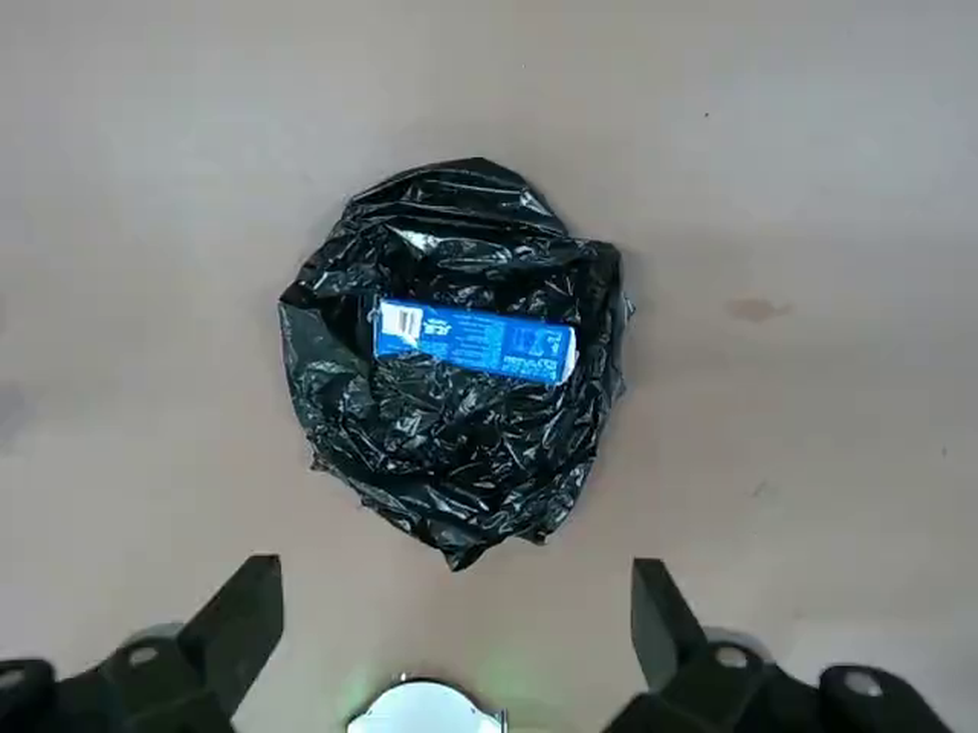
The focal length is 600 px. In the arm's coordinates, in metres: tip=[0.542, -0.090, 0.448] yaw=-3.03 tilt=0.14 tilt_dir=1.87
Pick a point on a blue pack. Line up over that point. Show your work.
Blue pack: at (476, 339)
Where the gripper would land: (477, 316)
Offset right in the image ≈ -0.002 m
Offset up in the image ≈ -0.021 m
Image right, in the arm's axes = (cos(yaw), sin(yaw)) = (cos(-3.03), sin(-3.03)) = (-0.994, -0.111)
Image up, in the arm's axes = (-sin(yaw), cos(yaw)) = (0.111, -0.994)
Move = offset right · image right + offset up · image up = -0.002 · (-0.994, -0.111) + (-0.021) · (0.111, -0.994) = (0.000, 0.021) m
New position = tip + move = (0.542, -0.090) + (0.000, 0.021) = (0.542, -0.069) m
Distance to move = √(0.000² + 0.021²) = 0.021 m
Lined up before moving (within 0.02 m)? 0.021 ≥ 0.02, so no
